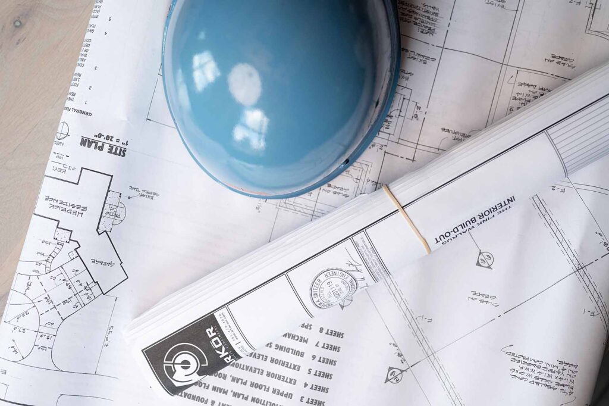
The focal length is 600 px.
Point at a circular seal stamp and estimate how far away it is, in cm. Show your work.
Location: (332, 287)
Edge pixels: (310, 298), (353, 277)
Span in the image = √((353 − 310)² + (298 − 277)²) = 48 px
True span ≈ 4.1 cm
Depth = focal length × true span ÷ span in the image = 600 × 4.1 ÷ 48 = 51.2 cm
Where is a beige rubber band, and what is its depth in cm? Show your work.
Location: (407, 218)
Edge pixels: (383, 184), (430, 252)
Span in the image = √((430 − 383)² + (252 − 184)²) = 83 px
True span ≈ 7.1 cm
Depth = focal length × true span ÷ span in the image = 600 × 7.1 ÷ 83 = 51.3 cm
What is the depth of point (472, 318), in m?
0.549
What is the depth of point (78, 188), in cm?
56.1
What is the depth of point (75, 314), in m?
0.557
